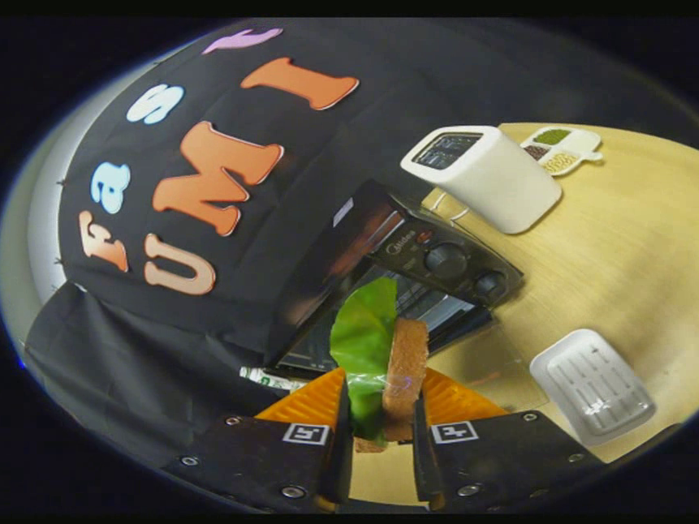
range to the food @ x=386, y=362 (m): 0.099
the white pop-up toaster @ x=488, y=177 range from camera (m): 0.249
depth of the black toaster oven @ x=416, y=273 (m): 0.233
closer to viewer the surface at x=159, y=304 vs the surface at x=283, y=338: surface at x=283, y=338
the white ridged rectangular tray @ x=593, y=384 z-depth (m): 0.130
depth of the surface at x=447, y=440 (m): 0.058
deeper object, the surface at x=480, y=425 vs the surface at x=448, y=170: surface at x=448, y=170
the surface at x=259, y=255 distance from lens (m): 0.803
